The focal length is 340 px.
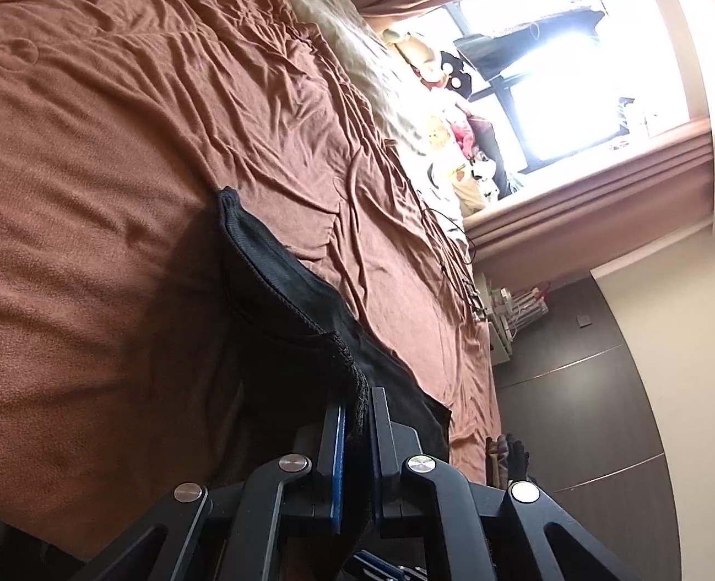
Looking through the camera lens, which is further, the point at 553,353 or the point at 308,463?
the point at 553,353

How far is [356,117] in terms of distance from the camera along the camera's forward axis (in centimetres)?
73.0

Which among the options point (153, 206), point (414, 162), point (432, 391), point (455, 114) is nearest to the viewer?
point (153, 206)

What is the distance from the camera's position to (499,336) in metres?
1.744

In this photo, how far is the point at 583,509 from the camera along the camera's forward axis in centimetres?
113.7

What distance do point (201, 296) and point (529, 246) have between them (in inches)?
74.01

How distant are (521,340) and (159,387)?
212.1 centimetres

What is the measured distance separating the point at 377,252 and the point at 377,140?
1.343ft

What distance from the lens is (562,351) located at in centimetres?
173.4

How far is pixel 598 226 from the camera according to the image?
1.604 m

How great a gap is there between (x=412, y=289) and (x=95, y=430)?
62.9cm

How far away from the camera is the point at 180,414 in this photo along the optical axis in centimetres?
18.5

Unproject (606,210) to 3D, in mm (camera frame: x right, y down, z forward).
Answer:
(1419, -481, 1515)

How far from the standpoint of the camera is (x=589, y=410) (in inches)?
56.69

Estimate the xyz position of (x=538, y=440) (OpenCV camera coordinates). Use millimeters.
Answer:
(988, 797, 1515)

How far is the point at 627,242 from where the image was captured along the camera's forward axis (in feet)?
5.430

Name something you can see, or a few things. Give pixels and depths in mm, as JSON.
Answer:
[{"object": "rumpled brown fleece blanket", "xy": [76, 191], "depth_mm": 166}]

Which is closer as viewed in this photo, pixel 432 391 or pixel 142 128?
pixel 142 128
